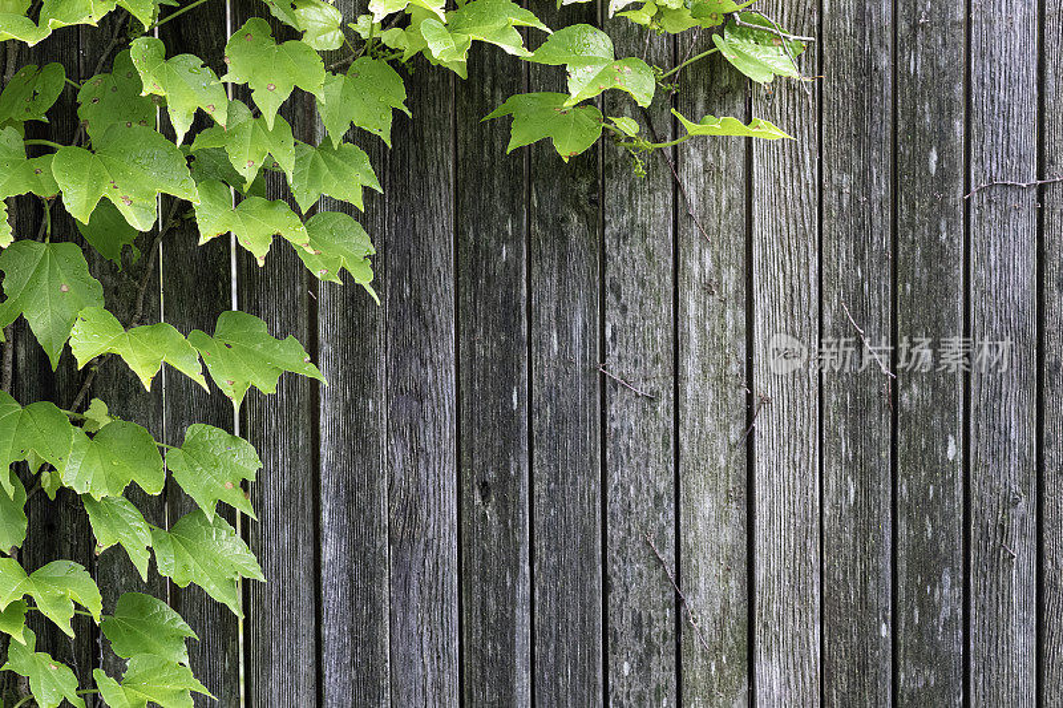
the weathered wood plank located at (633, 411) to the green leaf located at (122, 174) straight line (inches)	27.6
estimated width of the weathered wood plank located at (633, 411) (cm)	8.5
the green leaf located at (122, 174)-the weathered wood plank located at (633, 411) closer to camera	green leaf
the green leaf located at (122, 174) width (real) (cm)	14.7
